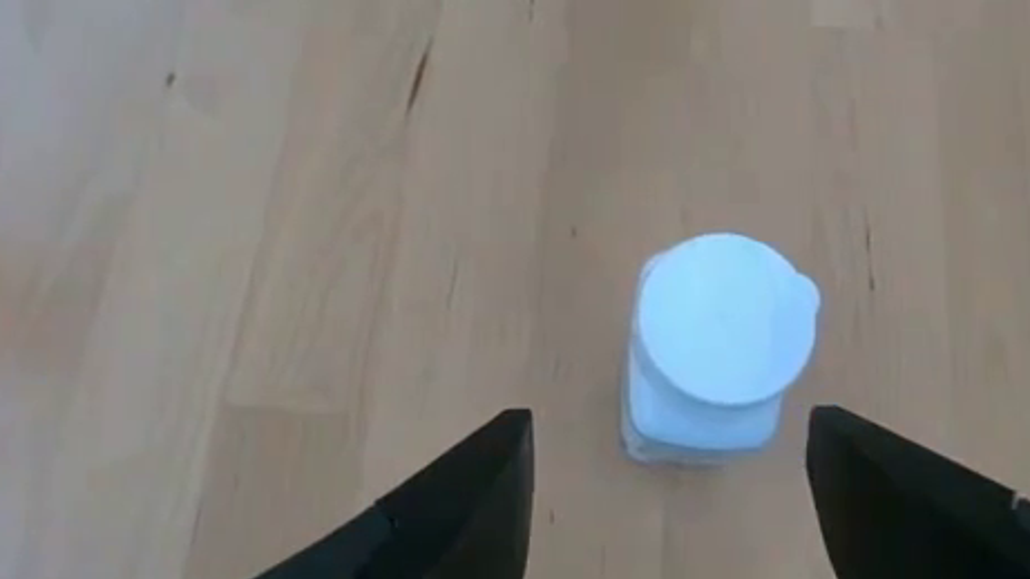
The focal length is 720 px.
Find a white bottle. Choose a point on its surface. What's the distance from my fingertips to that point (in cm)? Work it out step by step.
Where the fingertips would meet: at (684, 443), depth: about 10.9 cm
White bottle: at (725, 307), depth: about 15.5 cm
Forward = object depth - fingertip depth = 15.5 - 10.9 = 4.6 cm
Right of the fingertips: about 1.3 cm
Down from the fingertips: about -2.1 cm
Total distance = sqrt(forward^2 + right^2 + down^2) = sqrt(4.6^2 + 1.3^2 + (-2.1)^2) = 5.2 cm
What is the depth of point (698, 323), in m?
0.154
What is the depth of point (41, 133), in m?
0.255
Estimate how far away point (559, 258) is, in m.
0.247
